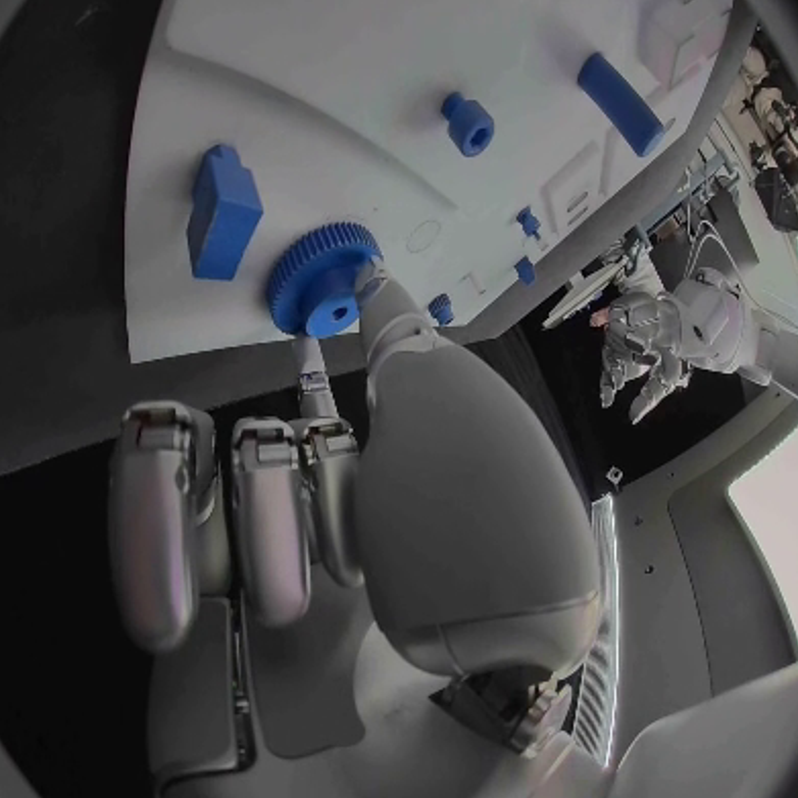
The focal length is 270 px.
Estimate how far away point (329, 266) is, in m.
0.111
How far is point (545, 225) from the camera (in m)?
0.221
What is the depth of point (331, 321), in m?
0.133
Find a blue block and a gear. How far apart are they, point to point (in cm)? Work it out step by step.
Blue block: at (221, 207), depth ≈ 5.0 cm
Gear: at (321, 280), depth ≈ 11.3 cm
Difference in the image plane ≈ 1.1 cm
Depth difference = 11.3 − 5.0 = 6.3 cm
Distance = √(difference in the image plane² + depth difference²) = √(1.1² + 6.3²) = 6.4 cm
